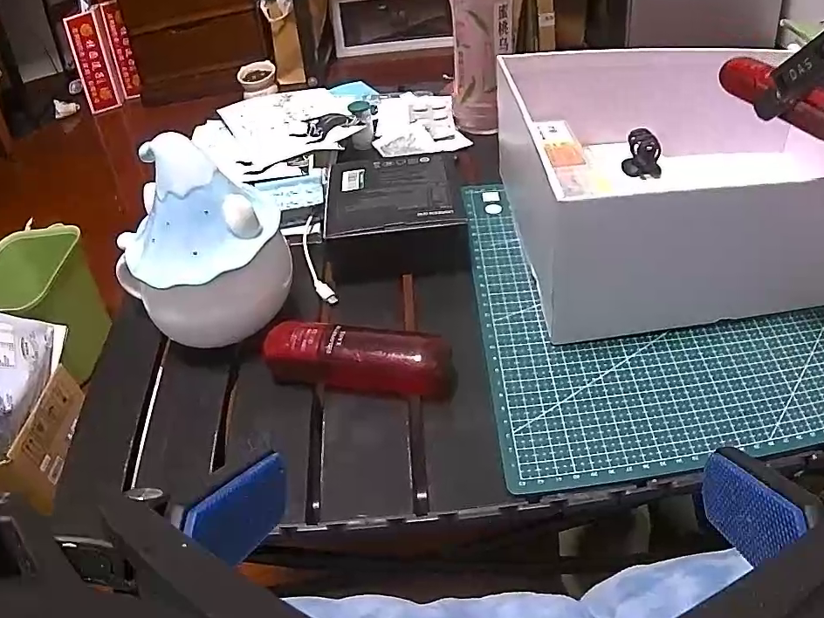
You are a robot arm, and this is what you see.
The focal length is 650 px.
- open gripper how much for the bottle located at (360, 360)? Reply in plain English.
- In reality, the bottle located at (360, 360) is 1.5 in wide.
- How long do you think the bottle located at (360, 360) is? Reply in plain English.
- In real life, the bottle located at (360, 360) is about 4.6 in long.
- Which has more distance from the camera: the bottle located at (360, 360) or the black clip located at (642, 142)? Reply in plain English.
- Of the pair the black clip located at (642, 142) and the bottle located at (360, 360), the one farther out is the black clip.
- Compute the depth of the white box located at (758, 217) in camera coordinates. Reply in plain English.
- The white box located at (758, 217) sits 14.3 in from the camera.
